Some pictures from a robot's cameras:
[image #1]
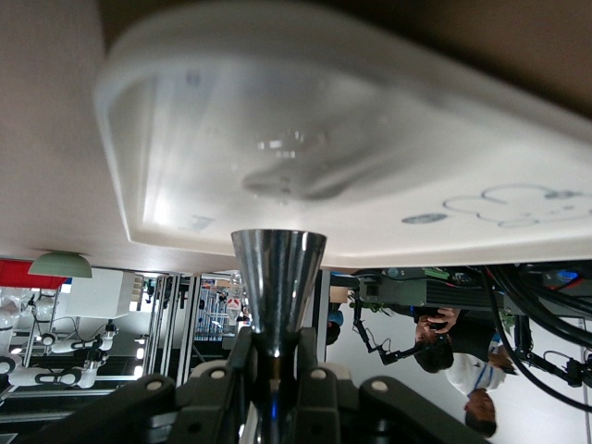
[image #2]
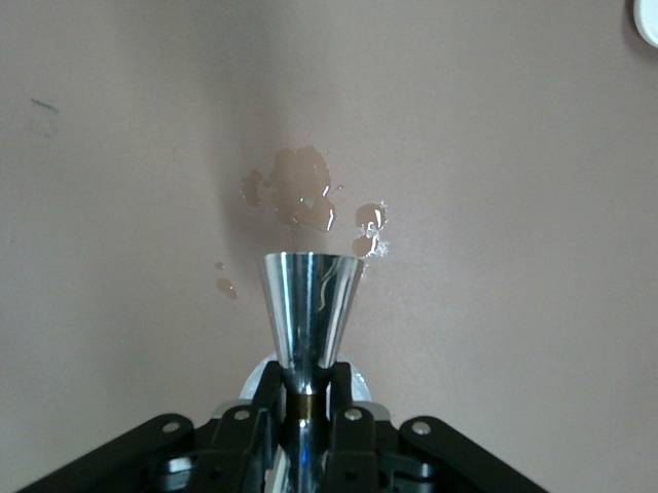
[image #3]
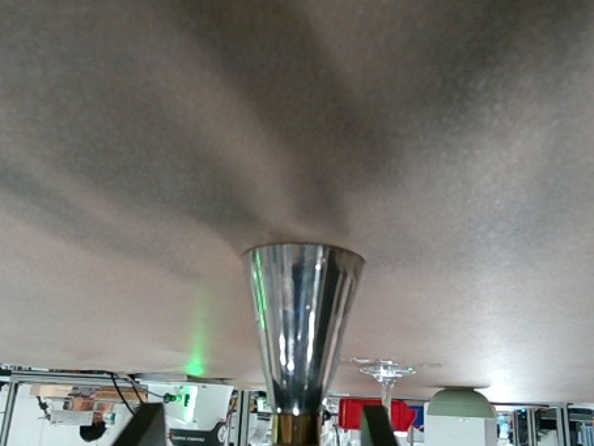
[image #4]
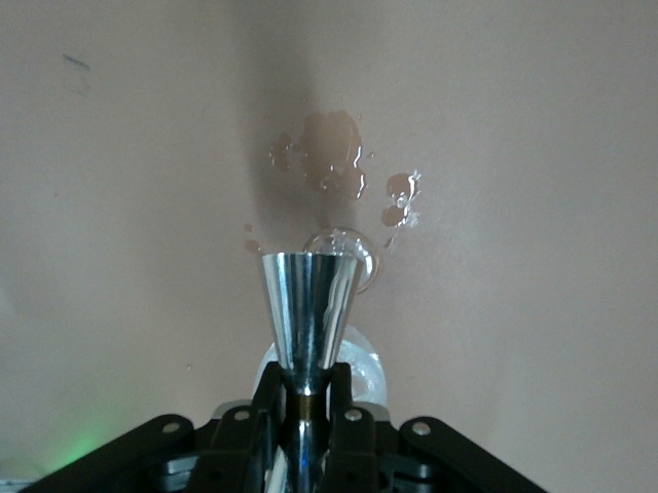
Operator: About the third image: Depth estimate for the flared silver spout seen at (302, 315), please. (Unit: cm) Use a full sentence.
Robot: Relative to the camera, the flared silver spout seen at (302, 315) sits at a depth of 15.4 cm.
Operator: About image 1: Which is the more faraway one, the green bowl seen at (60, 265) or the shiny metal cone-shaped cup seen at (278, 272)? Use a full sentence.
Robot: Between the green bowl seen at (60, 265) and the shiny metal cone-shaped cup seen at (278, 272), the more distant from the lens is the green bowl.
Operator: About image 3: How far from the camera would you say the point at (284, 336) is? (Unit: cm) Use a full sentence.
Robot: Seen from the camera, the point at (284, 336) lies at a depth of 15.5 cm.
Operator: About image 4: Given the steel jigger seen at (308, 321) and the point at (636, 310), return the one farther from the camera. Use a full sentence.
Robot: In terms of distance to the camera, between the steel jigger seen at (308, 321) and the point at (636, 310) the larger belongs to the point at (636, 310).
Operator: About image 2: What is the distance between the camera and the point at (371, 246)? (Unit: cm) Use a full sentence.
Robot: The camera sees the point at (371, 246) at a depth of 33.5 cm.
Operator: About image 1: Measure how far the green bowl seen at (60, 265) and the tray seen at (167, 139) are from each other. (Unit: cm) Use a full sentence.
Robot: The straight-line distance between the green bowl seen at (60, 265) and the tray seen at (167, 139) is 89.8 cm.
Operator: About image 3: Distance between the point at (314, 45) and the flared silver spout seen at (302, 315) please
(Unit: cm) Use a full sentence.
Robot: The distance separating the point at (314, 45) and the flared silver spout seen at (302, 315) is roughly 10.0 cm.
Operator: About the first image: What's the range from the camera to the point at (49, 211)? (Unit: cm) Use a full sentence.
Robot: The point at (49, 211) appears at a camera distance of 27.0 cm.
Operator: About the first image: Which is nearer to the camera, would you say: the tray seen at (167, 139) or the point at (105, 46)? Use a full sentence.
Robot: Comparing the tray seen at (167, 139) and the point at (105, 46), the smaller distance from the camera belongs to the point at (105, 46).
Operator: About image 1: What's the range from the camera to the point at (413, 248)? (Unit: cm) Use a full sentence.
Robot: The distance from the camera to the point at (413, 248) is 28.8 cm.
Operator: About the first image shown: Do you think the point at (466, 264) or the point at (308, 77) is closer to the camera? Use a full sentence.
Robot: Between the point at (308, 77) and the point at (466, 264), the nearer to the camera turns out to be the point at (308, 77).
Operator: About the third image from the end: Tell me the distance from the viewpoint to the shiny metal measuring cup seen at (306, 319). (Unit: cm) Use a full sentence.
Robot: The shiny metal measuring cup seen at (306, 319) is at a depth of 14.1 cm.
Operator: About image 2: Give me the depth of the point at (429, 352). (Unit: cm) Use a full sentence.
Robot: The point at (429, 352) lies at roughly 37.4 cm from the camera.
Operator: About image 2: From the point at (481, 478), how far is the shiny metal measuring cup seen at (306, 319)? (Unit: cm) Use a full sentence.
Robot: From the point at (481, 478) to the shiny metal measuring cup seen at (306, 319) it is 7.2 cm.
